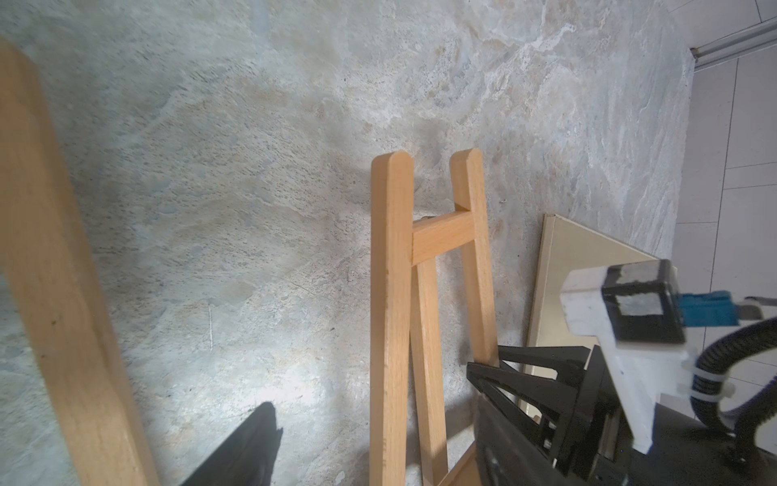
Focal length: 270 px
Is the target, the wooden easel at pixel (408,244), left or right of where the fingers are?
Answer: right
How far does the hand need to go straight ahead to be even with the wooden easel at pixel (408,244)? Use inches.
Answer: 2.4 inches
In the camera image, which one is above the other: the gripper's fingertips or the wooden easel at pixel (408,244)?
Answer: the wooden easel at pixel (408,244)
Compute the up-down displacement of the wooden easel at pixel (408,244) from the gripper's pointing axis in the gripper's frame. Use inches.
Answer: 1.2 inches up
